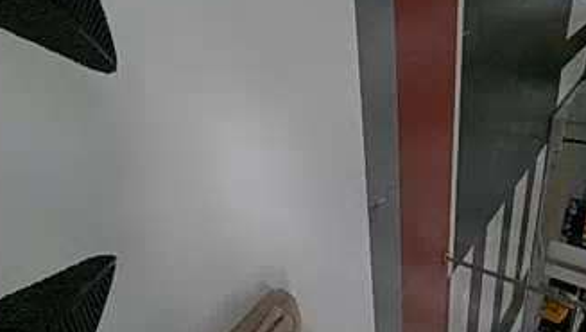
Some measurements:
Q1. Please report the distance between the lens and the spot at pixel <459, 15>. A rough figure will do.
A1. 271 centimetres

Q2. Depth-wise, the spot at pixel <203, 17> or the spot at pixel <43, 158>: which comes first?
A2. the spot at pixel <43, 158>

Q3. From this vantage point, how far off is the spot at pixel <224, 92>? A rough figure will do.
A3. 35 centimetres

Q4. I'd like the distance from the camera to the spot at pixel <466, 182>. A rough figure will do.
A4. 351 centimetres

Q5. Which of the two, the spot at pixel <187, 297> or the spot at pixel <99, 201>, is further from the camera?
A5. the spot at pixel <187, 297>

